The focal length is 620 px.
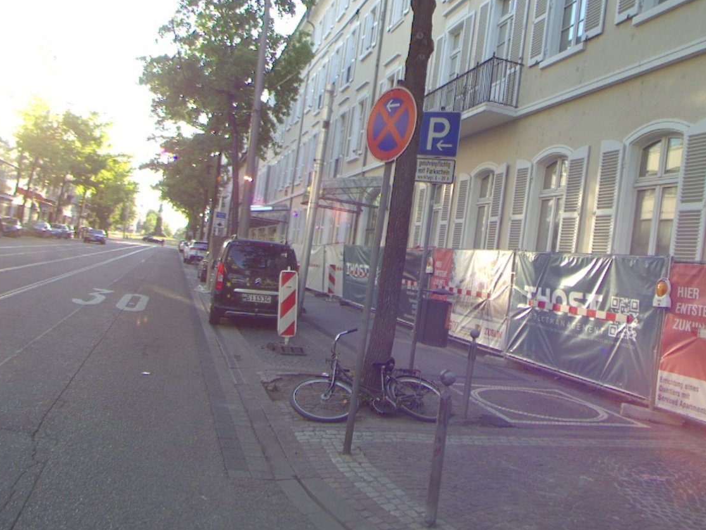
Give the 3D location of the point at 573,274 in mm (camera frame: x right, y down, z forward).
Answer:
(3392, 140, 9454)

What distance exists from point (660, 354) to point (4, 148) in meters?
66.8

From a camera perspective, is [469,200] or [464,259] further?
[469,200]

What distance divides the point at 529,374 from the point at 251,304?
18.3 ft

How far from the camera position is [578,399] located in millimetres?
8778

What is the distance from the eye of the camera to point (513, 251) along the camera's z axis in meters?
12.4

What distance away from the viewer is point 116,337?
32.8ft

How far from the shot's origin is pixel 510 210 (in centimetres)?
1284

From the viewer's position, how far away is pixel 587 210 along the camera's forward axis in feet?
34.0

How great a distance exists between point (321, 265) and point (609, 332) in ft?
55.5

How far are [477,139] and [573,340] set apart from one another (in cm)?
667

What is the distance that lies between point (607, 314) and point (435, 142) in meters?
3.39

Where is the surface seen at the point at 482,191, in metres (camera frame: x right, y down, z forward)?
(3.07, -1.66, 14.69)

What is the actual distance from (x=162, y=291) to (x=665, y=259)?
15.7 m

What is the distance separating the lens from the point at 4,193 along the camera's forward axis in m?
64.0

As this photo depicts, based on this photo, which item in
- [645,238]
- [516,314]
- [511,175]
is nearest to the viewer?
[645,238]

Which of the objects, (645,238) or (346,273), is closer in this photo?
(645,238)

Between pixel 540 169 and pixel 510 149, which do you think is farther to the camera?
pixel 510 149

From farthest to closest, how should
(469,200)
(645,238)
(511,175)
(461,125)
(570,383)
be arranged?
(469,200) > (511,175) > (570,383) > (645,238) > (461,125)

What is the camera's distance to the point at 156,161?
186 feet

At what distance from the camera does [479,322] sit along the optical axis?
1200 cm

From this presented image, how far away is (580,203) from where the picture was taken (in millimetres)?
10504

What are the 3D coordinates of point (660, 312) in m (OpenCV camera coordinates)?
(3.84, 0.57, 7.64)
